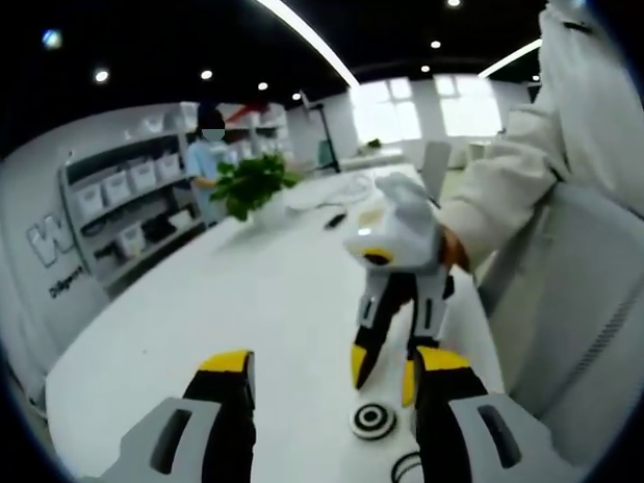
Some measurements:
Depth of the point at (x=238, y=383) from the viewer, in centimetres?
7 cm
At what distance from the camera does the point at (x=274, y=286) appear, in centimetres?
44 cm
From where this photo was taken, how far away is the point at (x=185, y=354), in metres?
0.29 m
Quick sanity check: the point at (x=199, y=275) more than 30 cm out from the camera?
yes
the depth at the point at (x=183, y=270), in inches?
27 in
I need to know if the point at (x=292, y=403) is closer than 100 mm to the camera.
no
